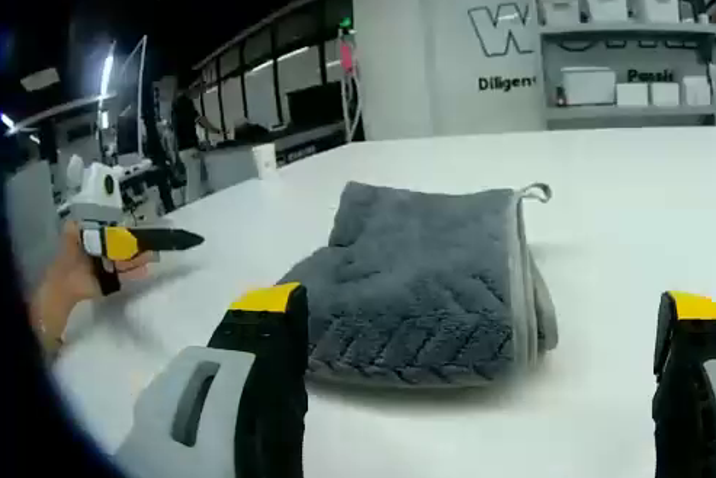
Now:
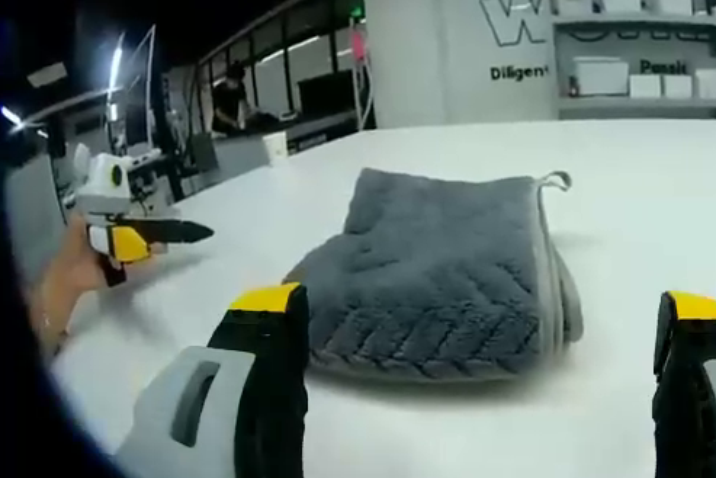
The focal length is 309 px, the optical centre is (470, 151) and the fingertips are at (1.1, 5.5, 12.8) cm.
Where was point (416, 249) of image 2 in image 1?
[397, 260]
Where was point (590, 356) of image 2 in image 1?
[569, 363]
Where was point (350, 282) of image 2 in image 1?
[335, 292]
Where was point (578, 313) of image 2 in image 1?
[553, 321]
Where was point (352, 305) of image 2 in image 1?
[335, 315]
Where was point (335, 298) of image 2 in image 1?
[320, 308]
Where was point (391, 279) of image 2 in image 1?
[373, 290]
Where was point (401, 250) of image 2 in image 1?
[383, 262]
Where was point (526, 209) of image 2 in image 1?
[504, 222]
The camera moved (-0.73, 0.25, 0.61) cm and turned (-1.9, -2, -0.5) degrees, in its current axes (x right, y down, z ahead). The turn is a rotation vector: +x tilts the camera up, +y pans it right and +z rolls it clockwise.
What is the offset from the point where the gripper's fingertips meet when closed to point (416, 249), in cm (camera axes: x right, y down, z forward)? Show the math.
In image 1: (397, 260)
Lens distortion: small
Corrected for the turn = (397, 260) rotated by (1.9, 2, 0.5) degrees = (408, 247)
Disparity in x = 408 - 416 = -8 px, too small to triangulate
Depth by eye ~ 18.2 cm
Right of the camera ~ -3.3 cm
Down from the camera ~ 6.0 cm
Offset = (right, down, depth) - fingertips = (-3.3, 6.0, 18.2) - (1.1, 5.5, 12.8) = (-4.4, 0.5, 5.4) cm
Is that point where the fingertips would close? no
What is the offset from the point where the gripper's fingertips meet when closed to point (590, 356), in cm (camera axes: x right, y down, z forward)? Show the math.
In image 1: (569, 363)
Lens distortion: too large to triangulate
Depth by eye ~ 13.9 cm
Right of the camera ~ 6.9 cm
Down from the camera ~ 11.8 cm
Offset = (right, down, depth) - fingertips = (6.9, 11.8, 13.9) - (1.1, 5.5, 12.8) = (5.8, 6.3, 1.1) cm
Is that point where the fingertips would close? no
